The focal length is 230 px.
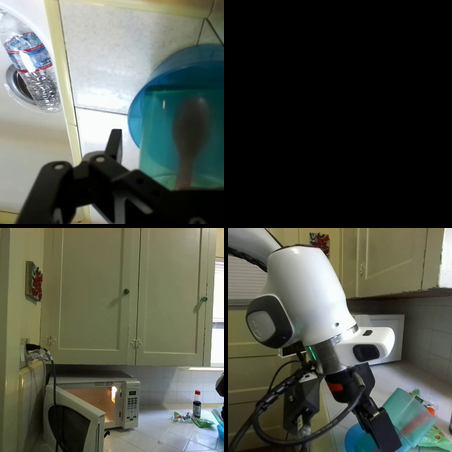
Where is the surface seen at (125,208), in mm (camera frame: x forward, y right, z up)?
(98, 6, -42)

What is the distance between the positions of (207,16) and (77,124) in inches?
6.96

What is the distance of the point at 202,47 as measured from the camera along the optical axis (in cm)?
16.5

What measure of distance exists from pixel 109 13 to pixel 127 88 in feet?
0.232

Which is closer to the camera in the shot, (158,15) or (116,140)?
(116,140)

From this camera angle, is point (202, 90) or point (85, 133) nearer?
point (202, 90)

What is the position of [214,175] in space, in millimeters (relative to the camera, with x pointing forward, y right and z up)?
(142, 67, -41)

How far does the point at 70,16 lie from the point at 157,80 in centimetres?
8.6

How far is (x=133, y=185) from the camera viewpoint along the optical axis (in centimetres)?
8.7

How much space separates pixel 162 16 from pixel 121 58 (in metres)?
0.049

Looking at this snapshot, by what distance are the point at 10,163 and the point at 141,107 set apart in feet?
1.745

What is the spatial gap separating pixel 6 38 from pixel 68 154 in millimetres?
327

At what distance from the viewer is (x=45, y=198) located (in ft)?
0.299

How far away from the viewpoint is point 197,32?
16.6 cm

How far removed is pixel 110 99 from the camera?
9.13 inches

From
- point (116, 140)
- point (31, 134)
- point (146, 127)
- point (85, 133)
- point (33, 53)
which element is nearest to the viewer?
point (116, 140)

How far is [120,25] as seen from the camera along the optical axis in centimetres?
17.7

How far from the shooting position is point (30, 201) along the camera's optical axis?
91mm

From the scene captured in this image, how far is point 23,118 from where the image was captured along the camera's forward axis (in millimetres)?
580

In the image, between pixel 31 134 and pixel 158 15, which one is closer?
pixel 158 15

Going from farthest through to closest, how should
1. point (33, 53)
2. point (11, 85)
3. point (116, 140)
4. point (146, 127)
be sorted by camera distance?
point (11, 85) > point (33, 53) > point (146, 127) > point (116, 140)

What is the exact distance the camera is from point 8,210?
0.548 m

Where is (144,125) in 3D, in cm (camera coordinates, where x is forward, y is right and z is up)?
(16.6, 2.4, -1.0)
